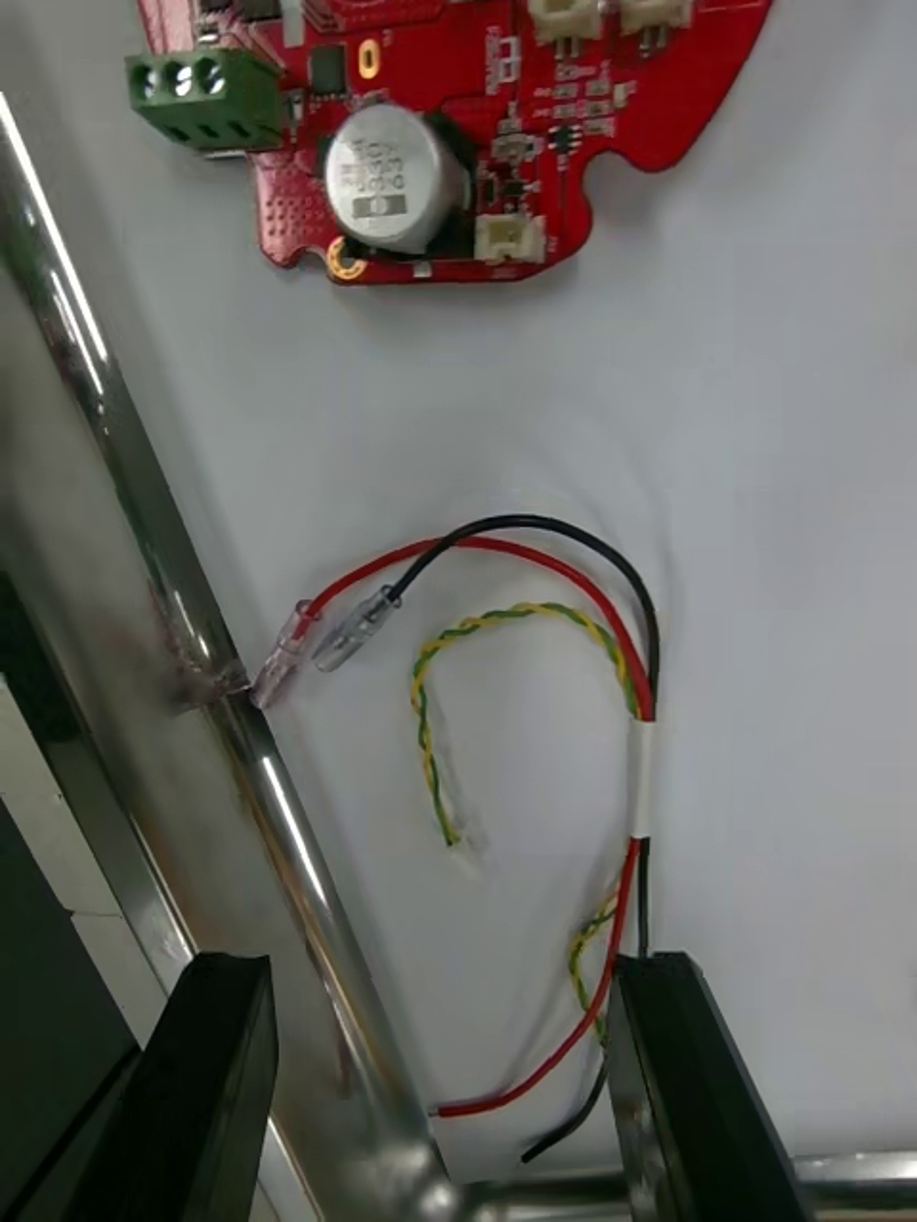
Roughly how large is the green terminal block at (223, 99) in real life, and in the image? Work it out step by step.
Real size ≈ 2.1 cm
Endpoints: (132, 104), (281, 96)
Size in the image = √((281 − 132)² + (104 − 96)²) = 149 px
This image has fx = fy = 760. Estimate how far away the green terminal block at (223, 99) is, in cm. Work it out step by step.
Distance = focal length × real size ÷ size in the image = 760 × 2.1 ÷ 149 = 10.7 cm
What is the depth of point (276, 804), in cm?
15.9
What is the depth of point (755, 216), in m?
0.110
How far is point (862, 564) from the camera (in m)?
0.124
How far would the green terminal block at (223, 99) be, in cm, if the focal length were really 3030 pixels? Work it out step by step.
Distance = focal length × real size ÷ size in the image = 3030 × 2.1 ÷ 149 = 42.7 cm
